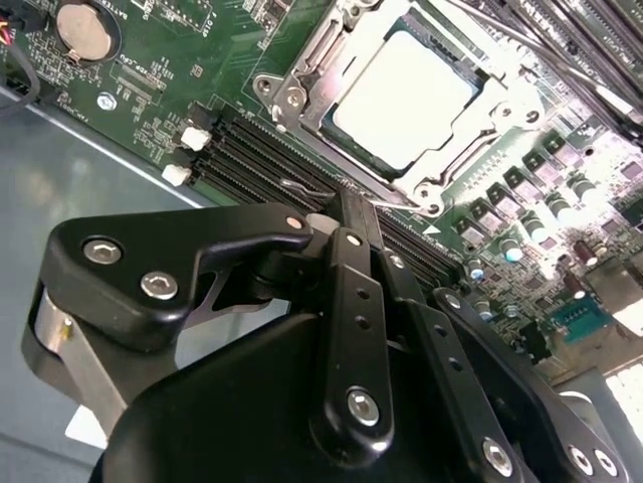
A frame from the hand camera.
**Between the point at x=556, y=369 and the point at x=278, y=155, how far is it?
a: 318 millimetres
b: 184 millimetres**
b

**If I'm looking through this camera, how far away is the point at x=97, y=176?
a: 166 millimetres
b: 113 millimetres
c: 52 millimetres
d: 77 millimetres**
a

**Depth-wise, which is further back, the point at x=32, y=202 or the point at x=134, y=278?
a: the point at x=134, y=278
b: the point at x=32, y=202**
b

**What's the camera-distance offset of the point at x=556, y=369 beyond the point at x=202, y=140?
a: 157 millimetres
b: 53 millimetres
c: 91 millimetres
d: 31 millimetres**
b

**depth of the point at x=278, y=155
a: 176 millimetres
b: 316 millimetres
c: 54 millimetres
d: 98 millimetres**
a

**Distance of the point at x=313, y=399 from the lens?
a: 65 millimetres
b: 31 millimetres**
a

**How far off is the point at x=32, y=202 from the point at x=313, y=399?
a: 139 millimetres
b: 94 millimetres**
a

